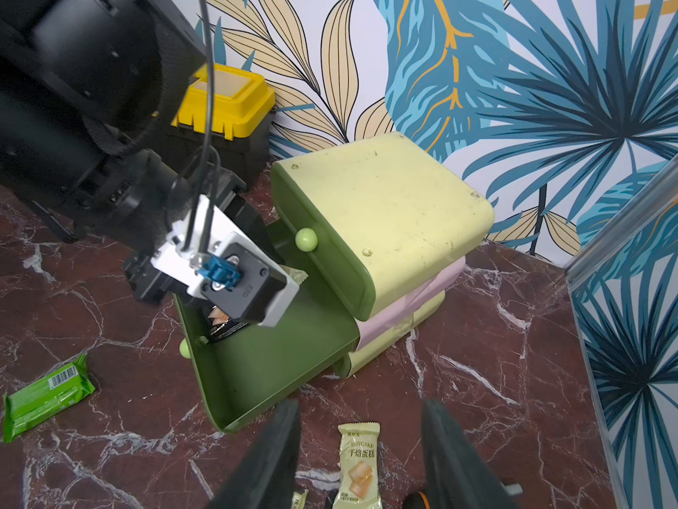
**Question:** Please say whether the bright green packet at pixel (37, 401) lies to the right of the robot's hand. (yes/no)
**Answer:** no

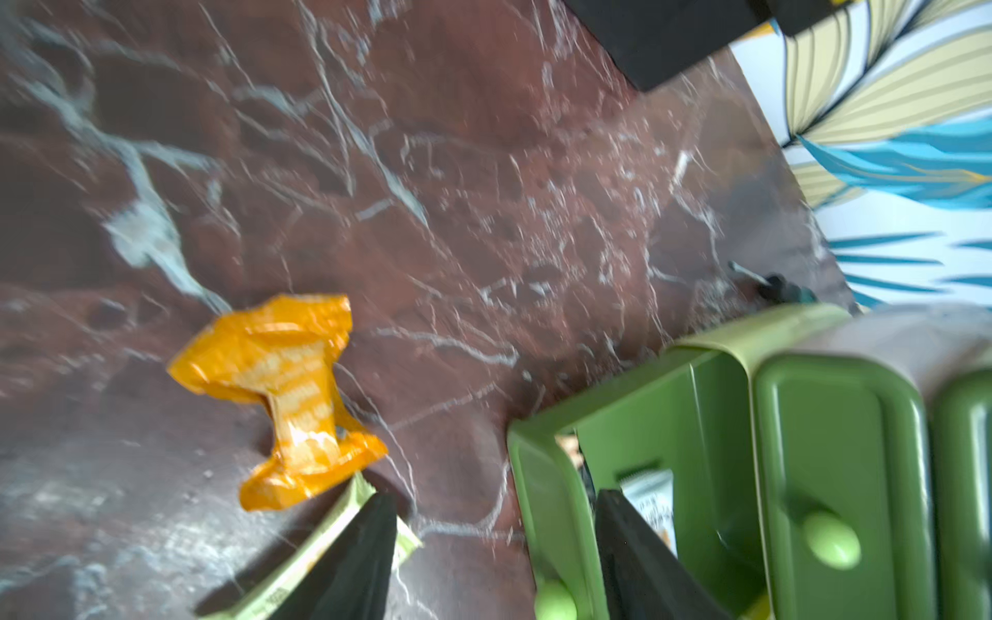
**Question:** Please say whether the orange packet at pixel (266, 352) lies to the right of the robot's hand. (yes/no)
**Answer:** no

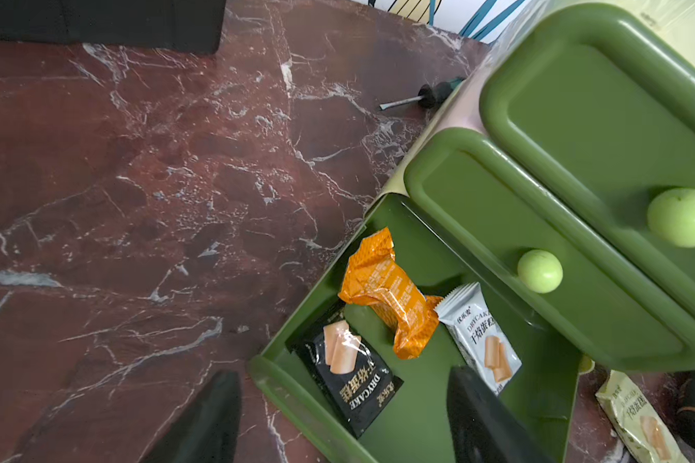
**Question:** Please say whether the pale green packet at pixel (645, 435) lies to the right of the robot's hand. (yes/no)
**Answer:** yes

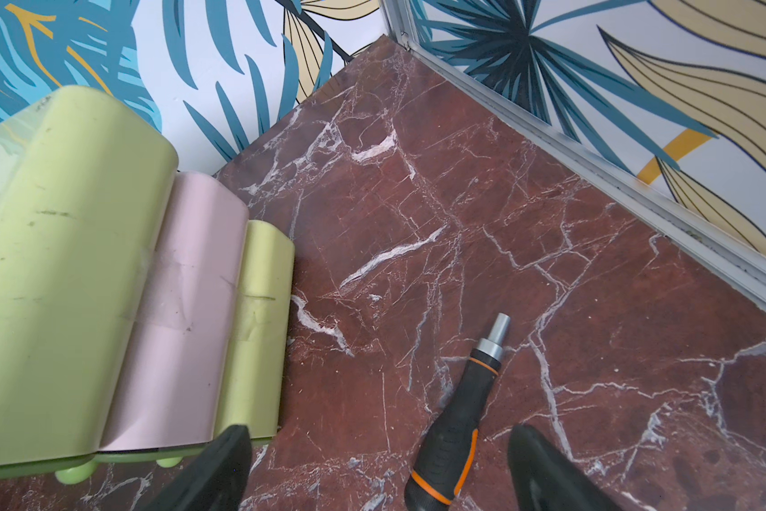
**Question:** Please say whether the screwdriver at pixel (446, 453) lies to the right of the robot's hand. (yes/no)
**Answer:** yes

